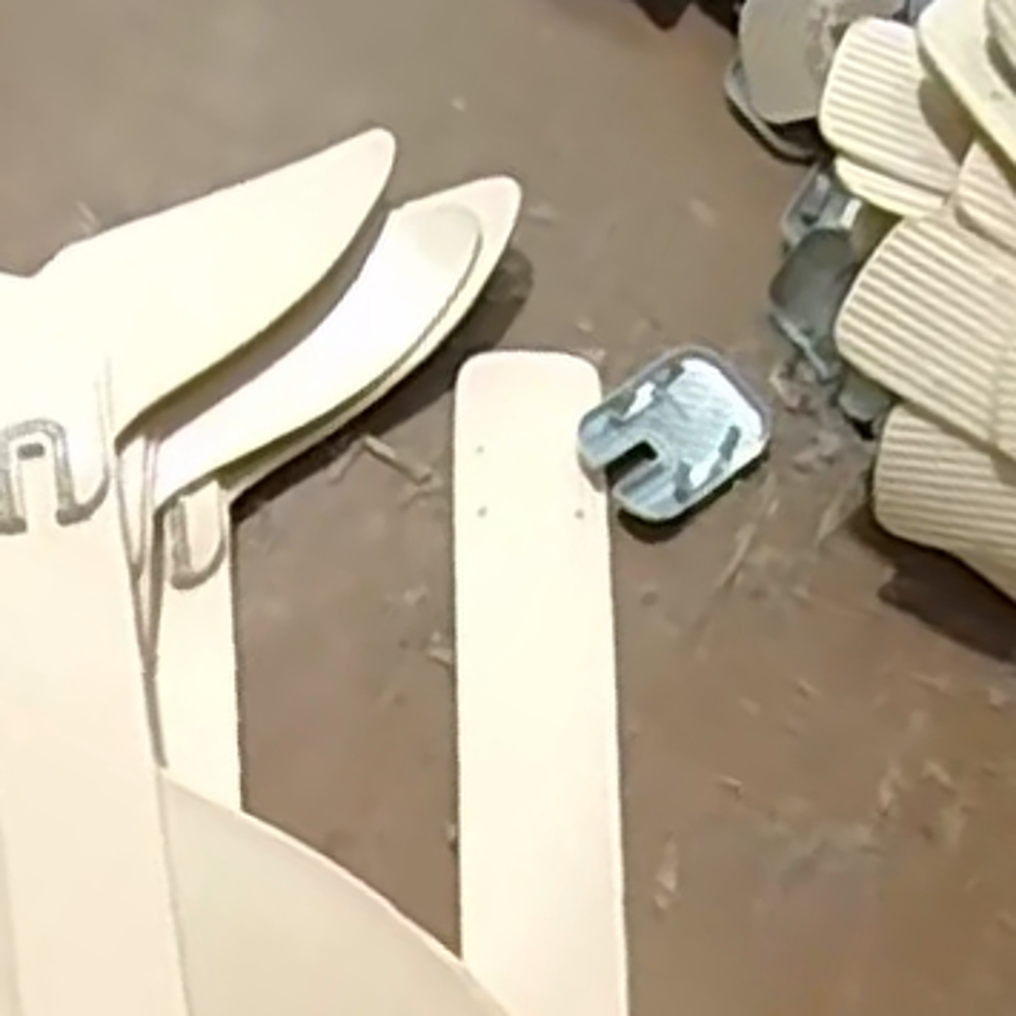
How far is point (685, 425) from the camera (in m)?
0.37
